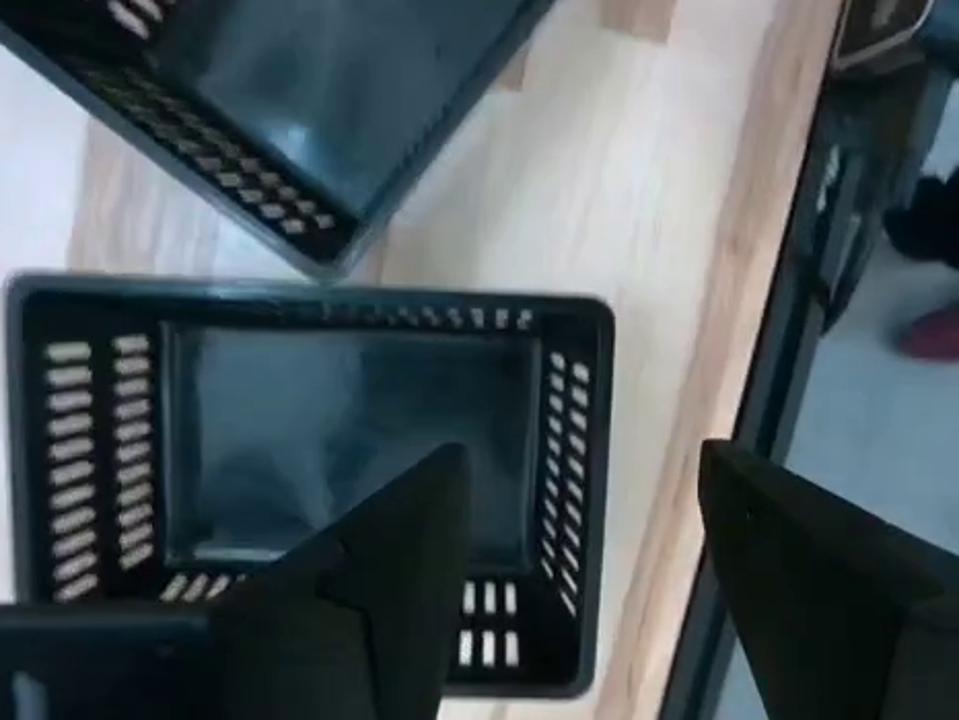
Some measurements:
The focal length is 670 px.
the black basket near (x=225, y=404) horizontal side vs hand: Left.
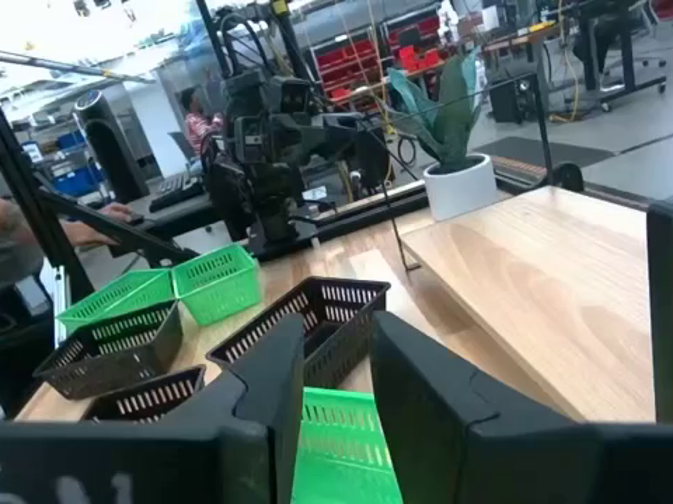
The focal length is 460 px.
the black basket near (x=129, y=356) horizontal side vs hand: Left.
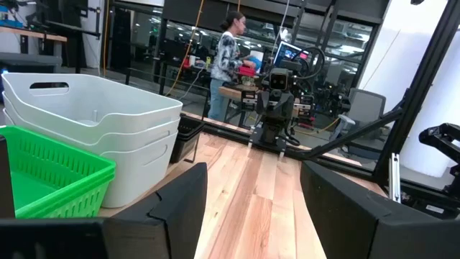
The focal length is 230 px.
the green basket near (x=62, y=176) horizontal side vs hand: Left.
